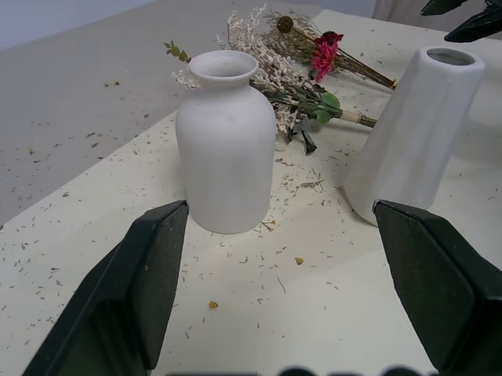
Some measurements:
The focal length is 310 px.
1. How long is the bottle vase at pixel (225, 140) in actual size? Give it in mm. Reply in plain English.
The object referred to as the bottle vase at pixel (225, 140) is roughly 147mm long.
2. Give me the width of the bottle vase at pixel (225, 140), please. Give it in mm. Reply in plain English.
The true width of the bottle vase at pixel (225, 140) is 71mm.
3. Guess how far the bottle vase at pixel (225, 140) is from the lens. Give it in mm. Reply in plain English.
The range from the camera to the bottle vase at pixel (225, 140) is 205mm.
